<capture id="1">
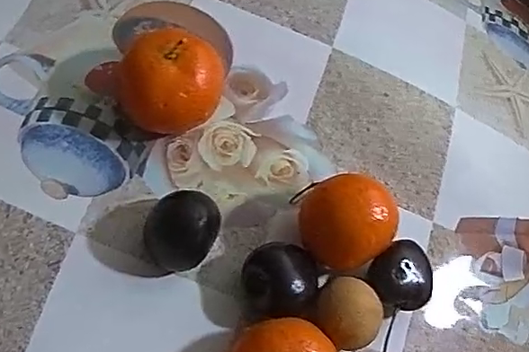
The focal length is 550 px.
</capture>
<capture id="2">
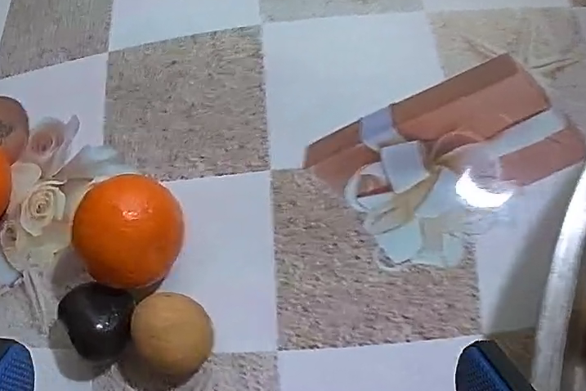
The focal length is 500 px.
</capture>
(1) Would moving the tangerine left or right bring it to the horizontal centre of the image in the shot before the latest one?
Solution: Right.
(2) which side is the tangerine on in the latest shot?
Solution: Left.
